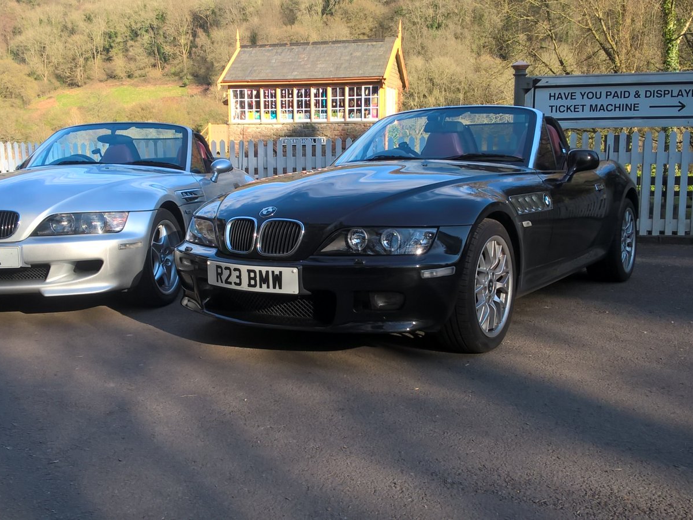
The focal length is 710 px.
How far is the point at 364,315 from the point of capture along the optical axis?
3605 mm

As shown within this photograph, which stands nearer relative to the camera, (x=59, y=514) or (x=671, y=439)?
(x=59, y=514)

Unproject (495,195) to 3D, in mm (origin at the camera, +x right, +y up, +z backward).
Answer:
(840, 364, -4077)

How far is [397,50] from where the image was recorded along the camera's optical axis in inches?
1673

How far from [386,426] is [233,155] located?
33.8 ft

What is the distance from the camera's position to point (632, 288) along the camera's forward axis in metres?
6.10

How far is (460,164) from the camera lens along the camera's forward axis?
477 centimetres

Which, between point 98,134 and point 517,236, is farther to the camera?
point 98,134

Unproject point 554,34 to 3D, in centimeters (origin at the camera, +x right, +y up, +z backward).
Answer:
(492, 535, -1727)

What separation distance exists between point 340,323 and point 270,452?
1015 millimetres

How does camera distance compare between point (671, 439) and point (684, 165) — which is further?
point (684, 165)

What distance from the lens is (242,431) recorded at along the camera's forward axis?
9.63 ft

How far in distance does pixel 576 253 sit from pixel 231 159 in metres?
8.30

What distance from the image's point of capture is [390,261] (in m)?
3.53

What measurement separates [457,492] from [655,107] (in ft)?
29.3

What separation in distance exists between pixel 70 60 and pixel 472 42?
47.3m

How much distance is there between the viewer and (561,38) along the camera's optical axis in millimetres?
18085

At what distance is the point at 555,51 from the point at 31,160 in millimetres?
14073

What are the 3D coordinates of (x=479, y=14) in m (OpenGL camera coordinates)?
(6.26, 11.55, -34.03)

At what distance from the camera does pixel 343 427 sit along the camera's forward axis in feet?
9.79

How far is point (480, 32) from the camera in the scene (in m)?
33.7

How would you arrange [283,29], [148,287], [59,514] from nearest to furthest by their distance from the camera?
[59,514], [148,287], [283,29]

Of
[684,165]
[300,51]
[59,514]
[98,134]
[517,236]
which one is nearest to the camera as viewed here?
[59,514]
